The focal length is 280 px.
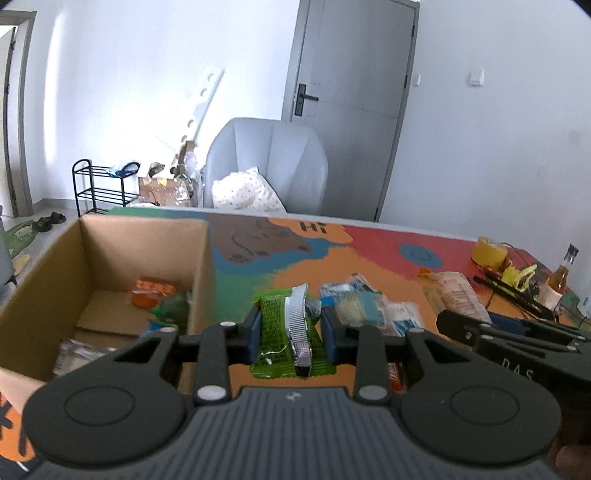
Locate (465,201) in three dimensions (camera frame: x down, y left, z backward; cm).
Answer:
(-21.0, -80.1, -108.6)

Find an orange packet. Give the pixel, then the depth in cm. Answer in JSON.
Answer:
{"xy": [153, 294], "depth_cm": 25.6}

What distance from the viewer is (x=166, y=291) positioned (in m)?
0.262

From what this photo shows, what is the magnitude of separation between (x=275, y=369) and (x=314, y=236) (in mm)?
385

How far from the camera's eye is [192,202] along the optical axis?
5.699ft

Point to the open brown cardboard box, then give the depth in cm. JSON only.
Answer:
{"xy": [201, 266], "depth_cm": 20.2}

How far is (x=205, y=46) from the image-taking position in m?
1.450

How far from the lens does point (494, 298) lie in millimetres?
391

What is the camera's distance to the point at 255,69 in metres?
1.571

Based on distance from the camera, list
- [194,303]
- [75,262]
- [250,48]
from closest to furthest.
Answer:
[194,303], [75,262], [250,48]

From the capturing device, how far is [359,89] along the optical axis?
166.5cm

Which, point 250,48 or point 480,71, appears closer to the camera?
point 480,71

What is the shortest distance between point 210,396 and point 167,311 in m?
0.204

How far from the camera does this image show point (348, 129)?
180.6 cm

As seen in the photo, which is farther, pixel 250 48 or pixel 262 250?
pixel 250 48

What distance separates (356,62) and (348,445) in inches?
81.04

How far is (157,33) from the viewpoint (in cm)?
134.1

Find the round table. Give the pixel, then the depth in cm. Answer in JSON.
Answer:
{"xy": [369, 251], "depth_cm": 47.9}

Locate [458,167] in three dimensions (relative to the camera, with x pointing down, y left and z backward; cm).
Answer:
(-39.3, -81.6, -113.7)

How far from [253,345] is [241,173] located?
3.009ft

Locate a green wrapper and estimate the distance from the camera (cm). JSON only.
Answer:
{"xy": [172, 308], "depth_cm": 23.7}
